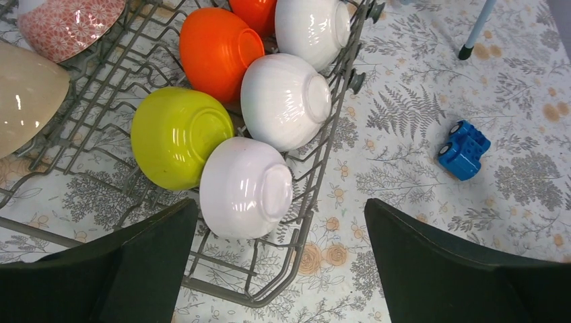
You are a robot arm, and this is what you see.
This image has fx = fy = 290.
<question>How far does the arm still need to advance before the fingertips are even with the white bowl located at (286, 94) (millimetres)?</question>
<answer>167 millimetres</answer>
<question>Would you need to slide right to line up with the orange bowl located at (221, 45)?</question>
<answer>nope</answer>
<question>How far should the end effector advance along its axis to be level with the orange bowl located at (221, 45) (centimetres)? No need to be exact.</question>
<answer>21 centimetres</answer>
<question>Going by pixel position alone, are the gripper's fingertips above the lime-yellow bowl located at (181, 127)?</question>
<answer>nope</answer>
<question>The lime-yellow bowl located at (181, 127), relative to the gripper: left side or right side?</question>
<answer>left</answer>
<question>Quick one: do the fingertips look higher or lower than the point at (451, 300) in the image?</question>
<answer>higher</answer>
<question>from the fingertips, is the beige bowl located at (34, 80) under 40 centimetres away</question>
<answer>yep</answer>
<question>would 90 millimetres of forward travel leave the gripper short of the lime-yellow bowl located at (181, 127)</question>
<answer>yep</answer>
